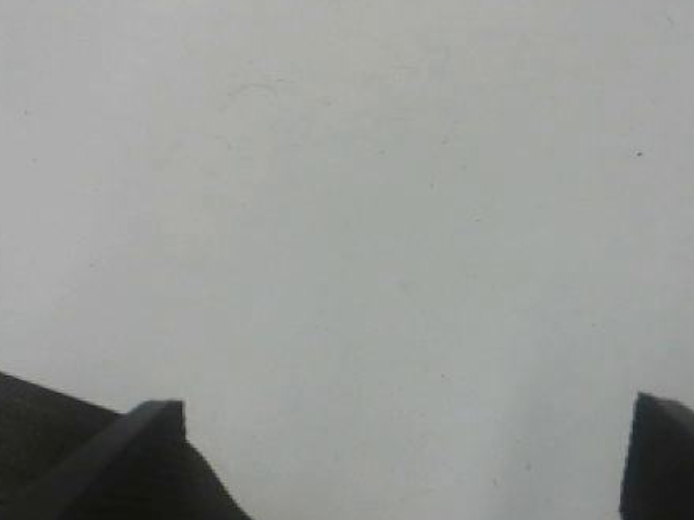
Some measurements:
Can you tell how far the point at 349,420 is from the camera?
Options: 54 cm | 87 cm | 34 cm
34 cm
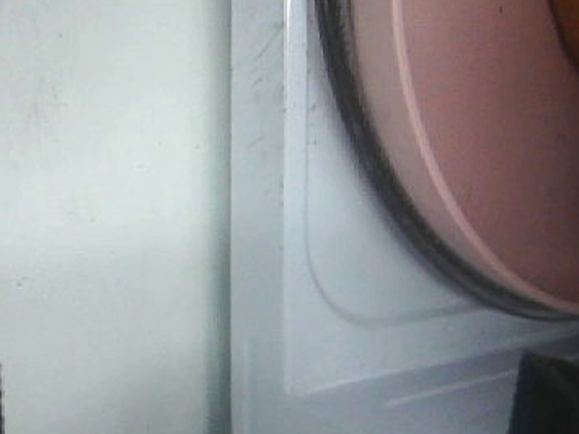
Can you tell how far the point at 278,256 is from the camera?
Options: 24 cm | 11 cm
24 cm
